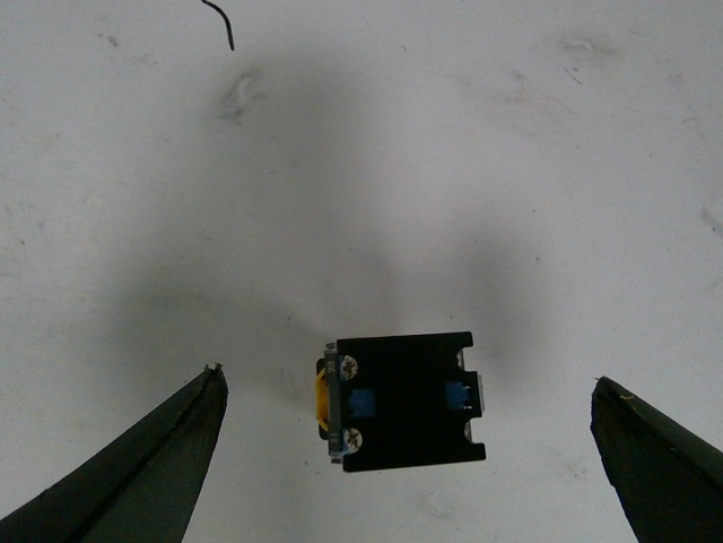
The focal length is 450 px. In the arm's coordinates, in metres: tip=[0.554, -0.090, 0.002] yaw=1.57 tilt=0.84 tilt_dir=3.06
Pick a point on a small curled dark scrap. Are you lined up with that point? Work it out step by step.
Small curled dark scrap: pixel (229, 33)
Spot straight below the gripper: (397, 375)
Gap right in the picture ≈ -0.066 m
Gap up in the picture ≈ 0.159 m
Picture right, in the arm's axes = (cos(yaw), sin(yaw)) = (cos(1.57), sin(1.57)) = (0.001, 1.000)
Picture up, in the arm's axes = (-sin(yaw), cos(yaw)) = (-1.000, 0.001)
Move = gap right × picture right + gap up × picture up = -0.066 × (0.001, 1.000) + 0.159 × (-1.000, 0.001) = (-0.159, -0.066) m
New position = tip + move = (0.554, -0.090) + (-0.159, -0.066) = (0.395, -0.156) m
Length of the move = √((-0.159)² + (-0.066)²) = 0.172 m
Lined up (within 0.02 m)? 0.172 ≥ 0.02, so no
